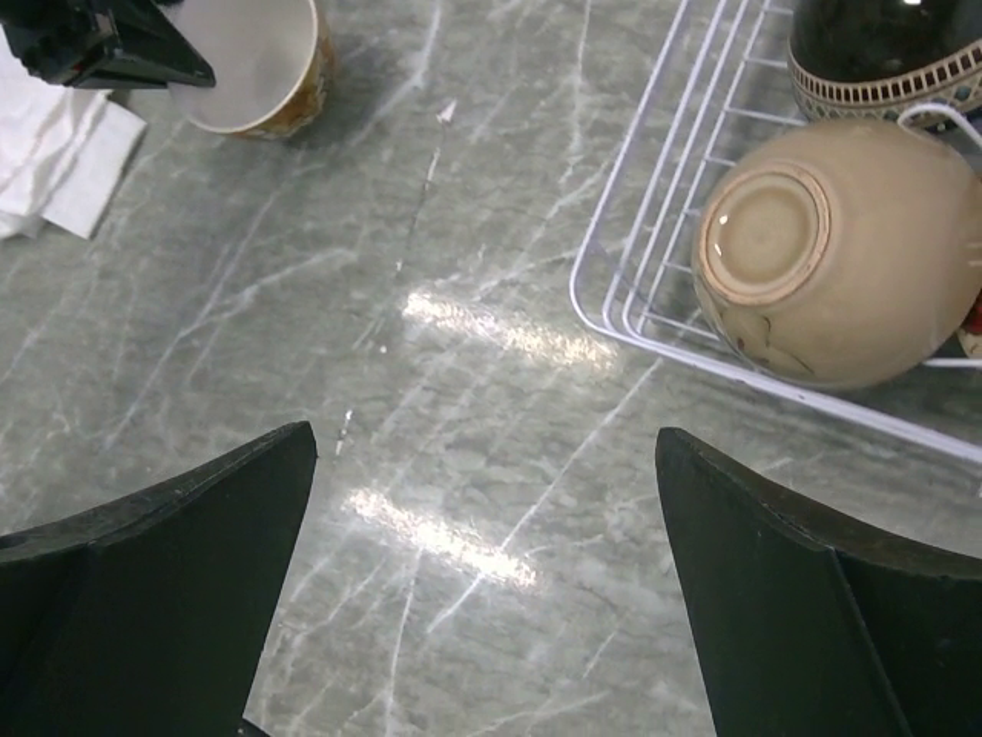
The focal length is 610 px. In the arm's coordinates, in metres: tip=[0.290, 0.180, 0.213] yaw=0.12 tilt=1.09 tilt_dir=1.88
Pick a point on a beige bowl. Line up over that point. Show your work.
Beige bowl: at (837, 254)
Spot straight below the gripper: (618, 460)
Offset right in the image: about 0.097 m
Offset up in the image: about 0.066 m
Image right, in the arm's axes = (cos(yaw), sin(yaw)) = (cos(0.12), sin(0.12)) = (0.993, 0.120)
Image up, in the arm's axes = (-sin(yaw), cos(yaw)) = (-0.120, 0.993)
Move = offset right * image right + offset up * image up = 0.097 * (0.993, 0.120) + 0.066 * (-0.120, 0.993) = (0.088, 0.077) m
New position = tip + move = (0.290, 0.180) + (0.088, 0.077) = (0.378, 0.257) m
Length of the move = sqrt(0.088^2 + 0.077^2) = 0.117 m
Lined up before the move (within 0.02 m)? 0.117 >= 0.02, so no
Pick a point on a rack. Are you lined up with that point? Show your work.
Rack: at (632, 292)
Spot straight below the gripper: (618, 460)
Offset right in the image: about 0.012 m
Offset up in the image: about 0.093 m
Image right, in the arm's axes = (cos(yaw), sin(yaw)) = (cos(0.12), sin(0.12)) = (0.993, 0.120)
Image up, in the arm's axes = (-sin(yaw), cos(yaw)) = (-0.120, 0.993)
Move = offset right * image right + offset up * image up = 0.012 * (0.993, 0.120) + 0.093 * (-0.120, 0.993) = (0.001, 0.094) m
New position = tip + move = (0.290, 0.180) + (0.001, 0.094) = (0.291, 0.274) m
Length of the move = sqrt(0.001^2 + 0.094^2) = 0.094 m
Lined up (within 0.02 m)? 0.094 >= 0.02, so no
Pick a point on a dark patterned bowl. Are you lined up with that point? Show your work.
Dark patterned bowl: at (864, 57)
Spot straight below the gripper: (618, 460)
Offset right in the image: about 0.120 m
Offset up in the image: about 0.157 m
Image right, in the arm's axes = (cos(yaw), sin(yaw)) = (cos(0.12), sin(0.12)) = (0.993, 0.120)
Image up, in the arm's axes = (-sin(yaw), cos(yaw)) = (-0.120, 0.993)
Move = offset right * image right + offset up * image up = 0.120 * (0.993, 0.120) + 0.157 * (-0.120, 0.993) = (0.100, 0.170) m
New position = tip + move = (0.290, 0.180) + (0.100, 0.170) = (0.390, 0.350) m
Length of the move = sqrt(0.100^2 + 0.170^2) = 0.197 m
Lined up (within 0.02 m)? 0.197 >= 0.02, so no
